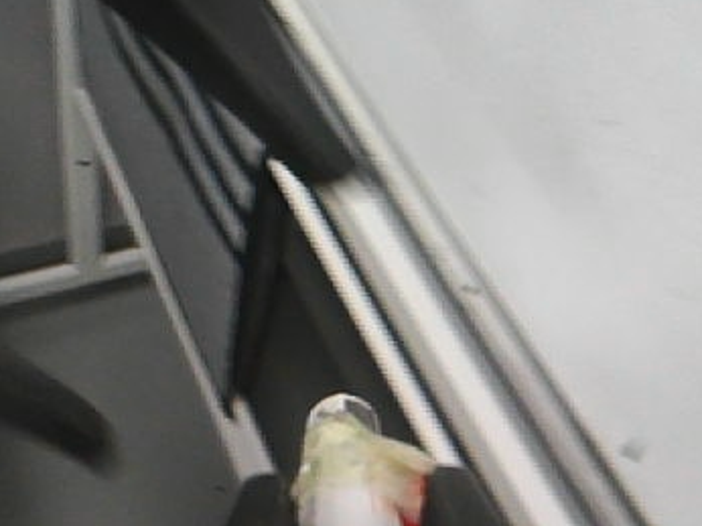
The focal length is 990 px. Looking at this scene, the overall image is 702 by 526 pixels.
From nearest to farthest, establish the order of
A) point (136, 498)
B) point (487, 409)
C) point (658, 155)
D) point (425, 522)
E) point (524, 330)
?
1. point (425, 522)
2. point (658, 155)
3. point (524, 330)
4. point (487, 409)
5. point (136, 498)

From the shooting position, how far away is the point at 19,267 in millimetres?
1229

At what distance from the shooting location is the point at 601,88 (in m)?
0.28

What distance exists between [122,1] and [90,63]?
732 millimetres

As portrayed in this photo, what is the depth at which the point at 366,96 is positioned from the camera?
0.41 meters

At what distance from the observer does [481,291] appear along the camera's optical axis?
14.31 inches

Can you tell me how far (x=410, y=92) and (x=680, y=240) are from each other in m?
0.14

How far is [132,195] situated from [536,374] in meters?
0.58

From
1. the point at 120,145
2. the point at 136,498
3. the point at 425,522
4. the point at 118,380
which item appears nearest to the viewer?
the point at 425,522

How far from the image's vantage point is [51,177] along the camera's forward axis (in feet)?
3.71

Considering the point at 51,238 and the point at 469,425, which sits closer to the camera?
the point at 469,425

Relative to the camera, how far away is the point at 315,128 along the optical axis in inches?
6.63

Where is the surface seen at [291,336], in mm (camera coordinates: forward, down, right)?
(615, 45, -37)

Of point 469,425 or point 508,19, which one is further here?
point 469,425

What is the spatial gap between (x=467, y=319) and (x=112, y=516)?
0.86 metres

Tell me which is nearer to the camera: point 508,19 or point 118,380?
point 508,19

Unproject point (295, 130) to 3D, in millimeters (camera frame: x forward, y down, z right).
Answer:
(168, -22, -9)

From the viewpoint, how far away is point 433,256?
0.39 m

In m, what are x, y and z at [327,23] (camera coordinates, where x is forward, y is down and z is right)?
(0.430, -0.103, -0.010)

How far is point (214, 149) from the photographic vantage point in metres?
0.61

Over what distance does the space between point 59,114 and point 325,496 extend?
0.99 meters

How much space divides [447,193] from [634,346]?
105 millimetres

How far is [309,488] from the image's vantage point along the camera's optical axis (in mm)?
128
